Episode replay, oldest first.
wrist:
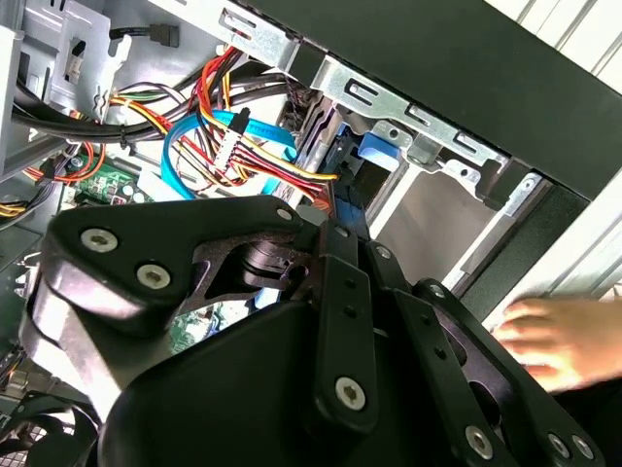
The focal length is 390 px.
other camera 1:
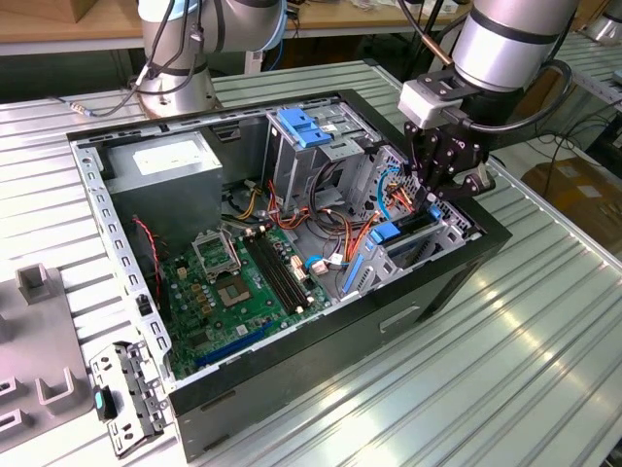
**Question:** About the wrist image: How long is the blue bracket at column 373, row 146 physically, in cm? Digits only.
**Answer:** 1.7

